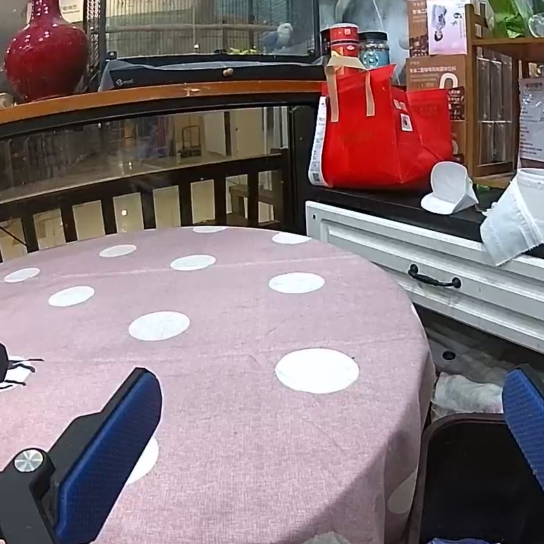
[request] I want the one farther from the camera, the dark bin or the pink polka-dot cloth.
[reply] the dark bin
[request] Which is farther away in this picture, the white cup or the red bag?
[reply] the red bag
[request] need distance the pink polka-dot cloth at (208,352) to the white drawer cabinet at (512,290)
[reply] approximately 463 mm
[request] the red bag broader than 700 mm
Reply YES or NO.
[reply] NO
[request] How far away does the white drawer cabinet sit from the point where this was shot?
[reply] approximately 621 mm
